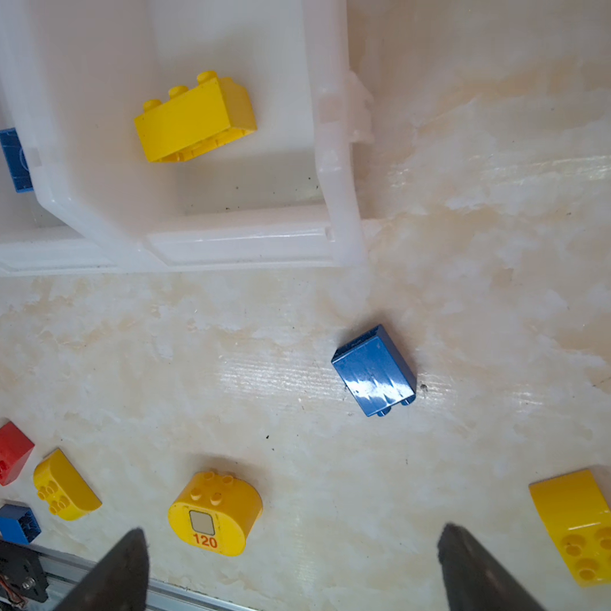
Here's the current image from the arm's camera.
> Turn the image a quarter turn anticlockwise: which of the blue brick at pixel x=371, y=365 or the yellow brick at pixel x=581, y=525 is then nearer the left-hand edge?
1: the blue brick 2: the yellow brick
1
> If you tore the picture into two strips with a vertical tear separating the blue brick at pixel x=371, y=365 from the yellow brick at pixel x=581, y=525, which strip would the blue brick at pixel x=371, y=365 be on, the right or left strip?
1: right 2: left
2
